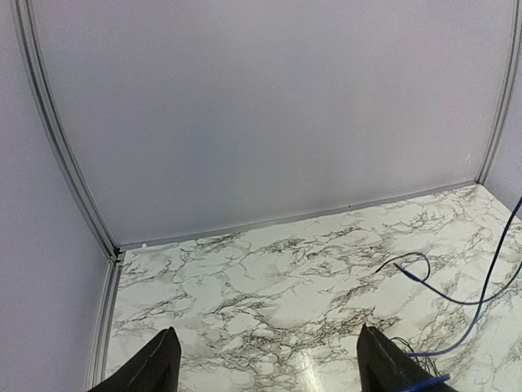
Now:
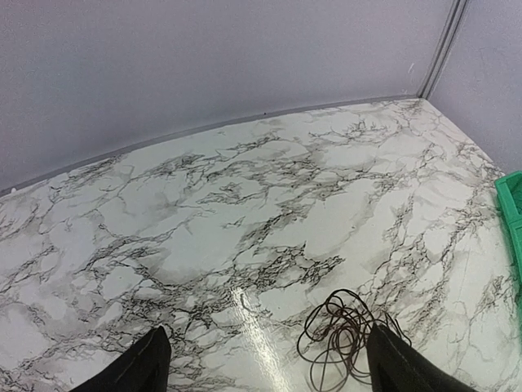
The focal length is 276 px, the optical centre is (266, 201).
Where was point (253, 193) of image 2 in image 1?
[340, 270]
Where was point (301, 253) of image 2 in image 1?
[371, 313]
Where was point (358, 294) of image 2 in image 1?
[409, 343]
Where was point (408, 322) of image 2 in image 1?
[443, 365]
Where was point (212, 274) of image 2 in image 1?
[309, 323]
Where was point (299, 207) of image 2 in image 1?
[372, 281]
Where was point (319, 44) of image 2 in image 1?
[391, 151]
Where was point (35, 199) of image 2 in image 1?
[168, 256]
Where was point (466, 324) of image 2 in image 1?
[492, 372]
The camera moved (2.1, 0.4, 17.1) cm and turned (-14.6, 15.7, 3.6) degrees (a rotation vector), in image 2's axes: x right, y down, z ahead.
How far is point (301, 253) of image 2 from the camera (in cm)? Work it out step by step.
Same point in image 1: (371, 313)
Lens distortion: too large to triangulate
Depth by eye ≈ 35.2 cm
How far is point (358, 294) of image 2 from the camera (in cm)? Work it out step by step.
Same point in image 1: (409, 343)
Lens distortion: too large to triangulate
Depth by eye ≈ 31.9 cm
